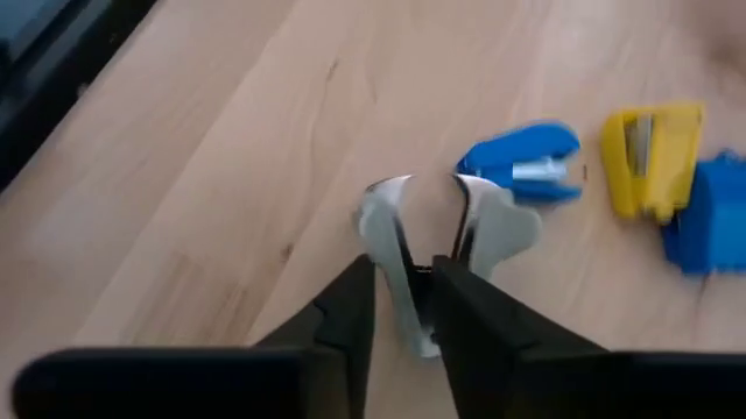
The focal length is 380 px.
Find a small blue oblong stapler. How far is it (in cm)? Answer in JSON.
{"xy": [516, 158], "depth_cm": 12.4}
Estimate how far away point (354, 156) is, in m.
0.133
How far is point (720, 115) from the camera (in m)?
0.151
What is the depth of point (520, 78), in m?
0.147
